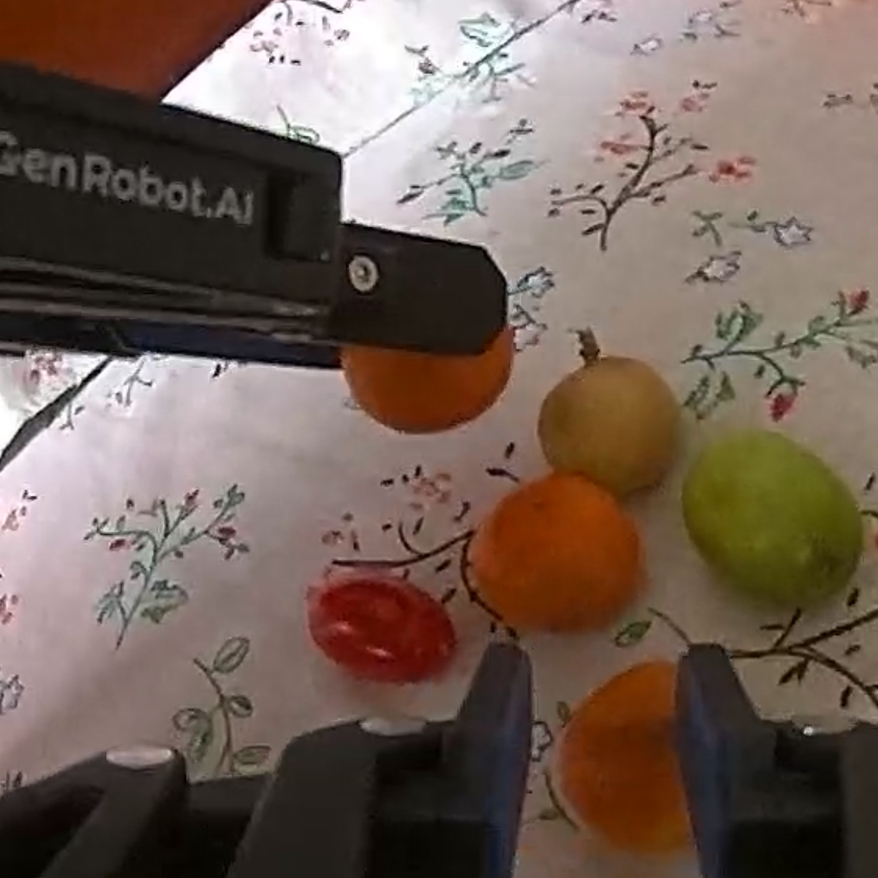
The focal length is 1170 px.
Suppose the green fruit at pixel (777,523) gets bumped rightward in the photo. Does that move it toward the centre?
No
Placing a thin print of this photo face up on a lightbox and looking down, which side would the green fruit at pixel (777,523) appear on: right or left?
Right
